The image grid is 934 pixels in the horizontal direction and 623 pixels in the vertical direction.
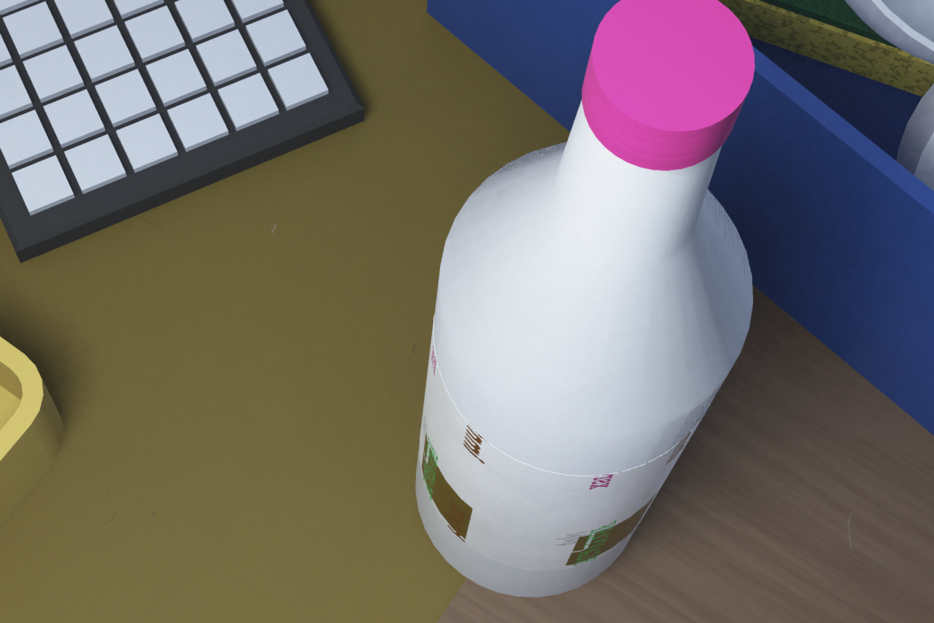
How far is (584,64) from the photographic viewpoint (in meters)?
0.62

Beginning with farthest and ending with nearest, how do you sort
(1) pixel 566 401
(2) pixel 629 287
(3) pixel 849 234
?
1. (3) pixel 849 234
2. (1) pixel 566 401
3. (2) pixel 629 287

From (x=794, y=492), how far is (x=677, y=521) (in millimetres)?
41

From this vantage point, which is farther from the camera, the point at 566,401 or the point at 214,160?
the point at 214,160

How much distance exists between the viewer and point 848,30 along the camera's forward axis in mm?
656

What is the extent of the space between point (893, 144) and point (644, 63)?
0.35m

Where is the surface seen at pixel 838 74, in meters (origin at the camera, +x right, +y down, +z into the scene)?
(0.135, -0.086, 0.681)

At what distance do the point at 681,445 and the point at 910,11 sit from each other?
232 mm

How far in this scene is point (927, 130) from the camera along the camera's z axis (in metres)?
0.59

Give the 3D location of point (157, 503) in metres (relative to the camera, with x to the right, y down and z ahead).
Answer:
(-0.102, 0.063, 0.615)

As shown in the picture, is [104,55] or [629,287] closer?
[629,287]

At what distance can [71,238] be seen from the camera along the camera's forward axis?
641 millimetres

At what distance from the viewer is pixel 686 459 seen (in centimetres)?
63.0

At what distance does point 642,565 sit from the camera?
61.7cm

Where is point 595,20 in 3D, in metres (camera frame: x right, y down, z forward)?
(0.041, -0.093, 0.595)

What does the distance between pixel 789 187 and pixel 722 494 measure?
0.11 meters

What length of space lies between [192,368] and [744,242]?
19.2cm

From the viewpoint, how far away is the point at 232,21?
660mm

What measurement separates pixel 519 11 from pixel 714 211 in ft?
0.74

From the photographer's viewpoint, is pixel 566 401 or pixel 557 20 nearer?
pixel 566 401

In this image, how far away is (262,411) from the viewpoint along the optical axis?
0.63m

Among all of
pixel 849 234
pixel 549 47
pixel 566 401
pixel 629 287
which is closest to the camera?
pixel 629 287

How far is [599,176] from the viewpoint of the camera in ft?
1.20
